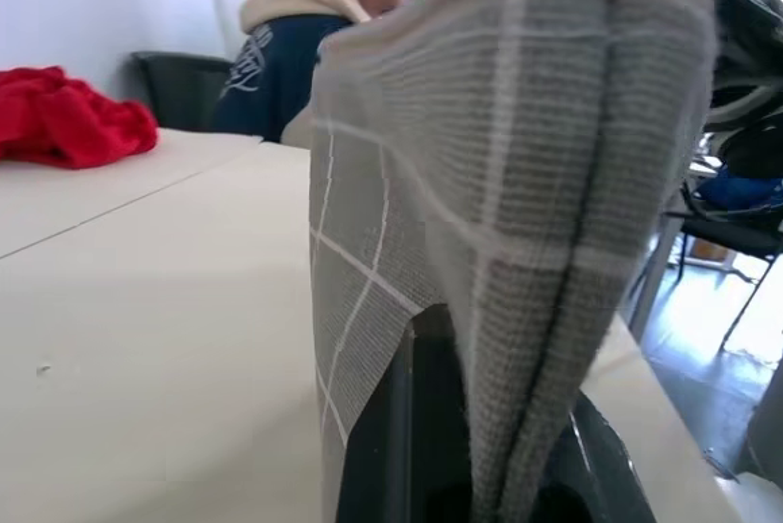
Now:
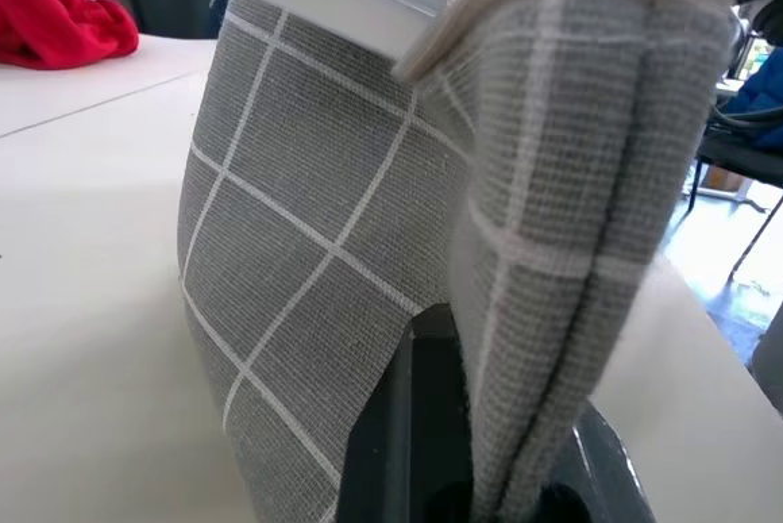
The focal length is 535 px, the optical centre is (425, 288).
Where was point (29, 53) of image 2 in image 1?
[58, 154]
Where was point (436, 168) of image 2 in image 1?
hidden
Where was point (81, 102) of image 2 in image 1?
[107, 202]
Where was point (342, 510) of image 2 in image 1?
on the gripper
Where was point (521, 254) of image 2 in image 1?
moved
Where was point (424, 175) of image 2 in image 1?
hidden
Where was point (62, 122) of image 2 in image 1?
[92, 224]
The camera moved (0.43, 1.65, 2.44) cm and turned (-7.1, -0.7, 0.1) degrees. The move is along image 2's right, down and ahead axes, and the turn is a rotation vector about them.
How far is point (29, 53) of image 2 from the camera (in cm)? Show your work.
In image 1: (58, 154)
Lens distortion: small
With the camera's turn undone = (58, 154) rotated by (7.1, 0.7, -0.1) degrees = (53, 83)
Disparity in y = 83 - 53 = 30 px
Pixels from centre = 83 - 288 = -205 px
Depth = (focal length × move down - pixels from centre × move ahead) / disparity = (535 × 1.65 - (-205) × 2.44) / 30 = (882.75 - (-500.2)) / 30 = 1382.95 / 30 = 46.1 cm
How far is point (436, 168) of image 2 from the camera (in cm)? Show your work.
In image 1: hidden, so can't triangulate
Depth ≈ 9.5 cm
